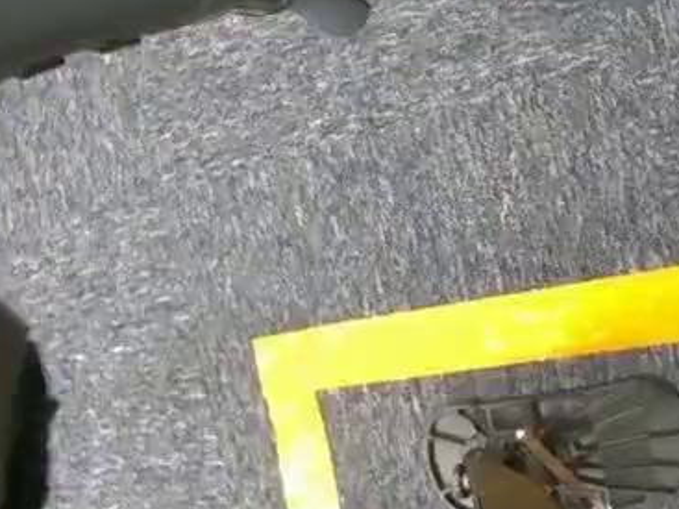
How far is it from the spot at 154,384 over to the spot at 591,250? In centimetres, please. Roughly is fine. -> Looks like 46 centimetres.
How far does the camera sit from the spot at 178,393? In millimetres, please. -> Estimated at 812 millimetres.
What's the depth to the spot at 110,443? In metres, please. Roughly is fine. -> About 0.86 metres.
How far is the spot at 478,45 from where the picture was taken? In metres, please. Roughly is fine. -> Depth: 0.62 metres.
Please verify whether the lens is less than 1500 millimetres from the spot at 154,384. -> Yes
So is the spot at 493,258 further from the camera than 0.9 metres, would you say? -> No
